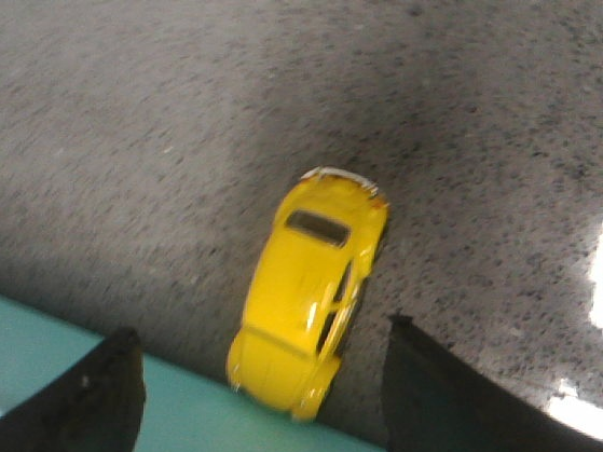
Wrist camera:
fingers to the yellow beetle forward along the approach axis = 90 mm
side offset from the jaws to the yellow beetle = 25 mm to the right
